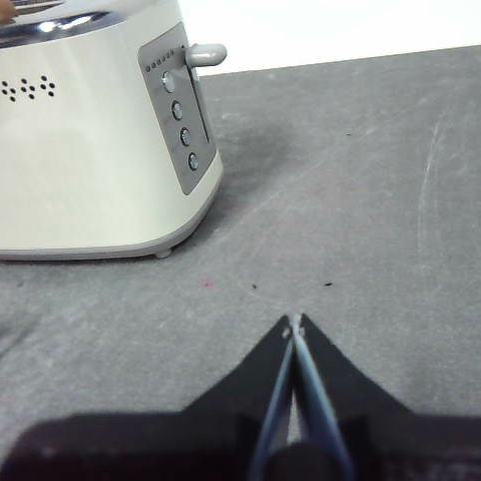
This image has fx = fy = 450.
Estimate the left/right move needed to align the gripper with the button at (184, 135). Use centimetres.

From here, 8.5 cm left.

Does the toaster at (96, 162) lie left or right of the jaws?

Going by the photo, left.

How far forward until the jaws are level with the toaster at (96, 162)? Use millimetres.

Around 198 mm to go.

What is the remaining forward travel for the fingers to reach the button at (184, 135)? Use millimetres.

That'd be 248 mm.

